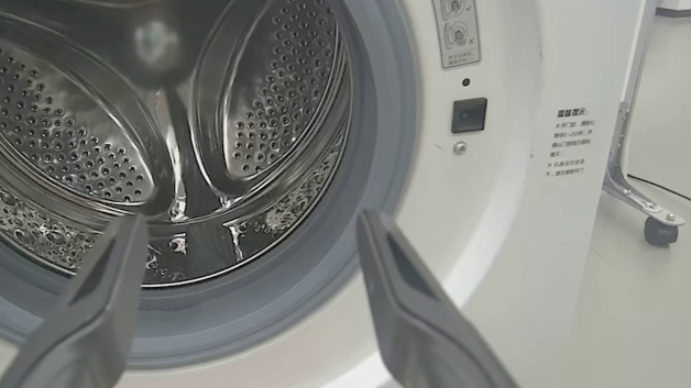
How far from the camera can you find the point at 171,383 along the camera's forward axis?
338 millimetres

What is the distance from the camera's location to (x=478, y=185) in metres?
0.33

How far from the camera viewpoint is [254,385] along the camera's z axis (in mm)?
359

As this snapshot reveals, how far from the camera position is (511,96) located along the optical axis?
12.27 inches

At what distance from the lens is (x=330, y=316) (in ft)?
1.14

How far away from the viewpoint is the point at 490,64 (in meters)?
0.30

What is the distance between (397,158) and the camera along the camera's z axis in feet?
1.00

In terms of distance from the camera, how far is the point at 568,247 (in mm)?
379

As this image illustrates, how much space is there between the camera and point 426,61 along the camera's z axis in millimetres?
284
